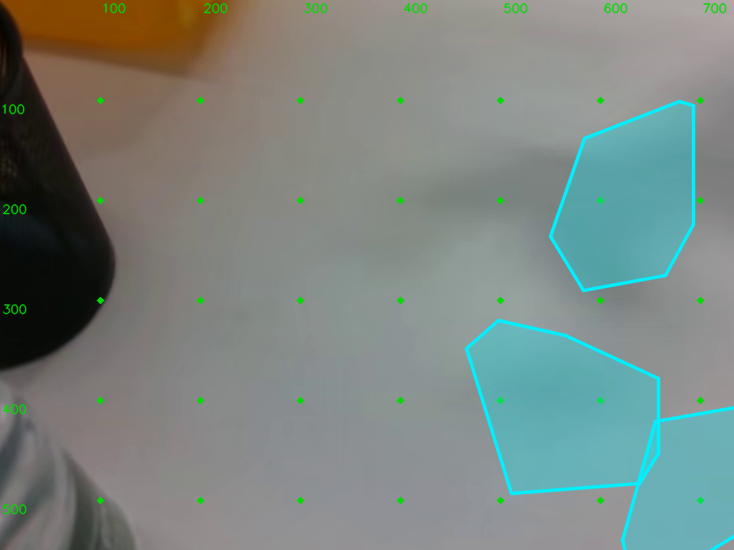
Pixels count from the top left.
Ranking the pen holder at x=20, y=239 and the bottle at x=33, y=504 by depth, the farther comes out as the pen holder.
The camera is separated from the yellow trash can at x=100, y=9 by 337 millimetres.
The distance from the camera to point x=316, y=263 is 297 millimetres.
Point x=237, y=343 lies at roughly 276 millimetres from the camera.
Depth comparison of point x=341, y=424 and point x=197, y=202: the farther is point x=197, y=202.
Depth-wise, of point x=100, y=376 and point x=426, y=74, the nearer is point x=100, y=376.
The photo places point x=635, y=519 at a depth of 241 millimetres.
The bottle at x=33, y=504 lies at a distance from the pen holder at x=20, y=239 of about 112 millimetres.
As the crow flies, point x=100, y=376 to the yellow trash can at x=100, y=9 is 169 millimetres.
